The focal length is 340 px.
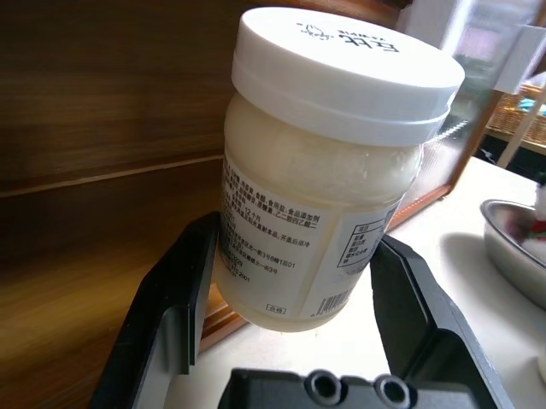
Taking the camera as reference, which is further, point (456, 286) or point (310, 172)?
point (456, 286)

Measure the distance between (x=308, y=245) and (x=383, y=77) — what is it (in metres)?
0.043

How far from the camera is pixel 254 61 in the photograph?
67 millimetres

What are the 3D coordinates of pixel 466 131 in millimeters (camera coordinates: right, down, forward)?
(205, -78, 354)

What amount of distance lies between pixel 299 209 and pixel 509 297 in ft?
0.907

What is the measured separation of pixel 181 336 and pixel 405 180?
6.3 centimetres

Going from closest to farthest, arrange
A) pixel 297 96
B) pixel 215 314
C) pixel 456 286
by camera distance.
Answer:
pixel 297 96, pixel 215 314, pixel 456 286

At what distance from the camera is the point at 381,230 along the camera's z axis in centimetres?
9.1

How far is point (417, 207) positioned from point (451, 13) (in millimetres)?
235

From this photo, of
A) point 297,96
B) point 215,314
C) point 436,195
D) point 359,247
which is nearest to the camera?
point 297,96

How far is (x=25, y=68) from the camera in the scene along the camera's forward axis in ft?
0.331

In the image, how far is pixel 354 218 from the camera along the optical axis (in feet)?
0.267

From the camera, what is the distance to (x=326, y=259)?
88 mm

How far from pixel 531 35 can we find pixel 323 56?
0.374 meters

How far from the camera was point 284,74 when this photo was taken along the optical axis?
0.208ft

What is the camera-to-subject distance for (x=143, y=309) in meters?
0.069

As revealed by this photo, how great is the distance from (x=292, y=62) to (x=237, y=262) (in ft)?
0.191

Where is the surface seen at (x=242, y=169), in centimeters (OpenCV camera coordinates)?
(-0.7, -0.8, 8.1)

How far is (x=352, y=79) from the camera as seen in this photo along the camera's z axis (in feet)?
0.195

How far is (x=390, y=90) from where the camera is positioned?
0.061 meters

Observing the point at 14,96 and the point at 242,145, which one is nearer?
the point at 242,145

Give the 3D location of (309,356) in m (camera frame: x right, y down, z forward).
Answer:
(0.019, 0.081, 0.177)
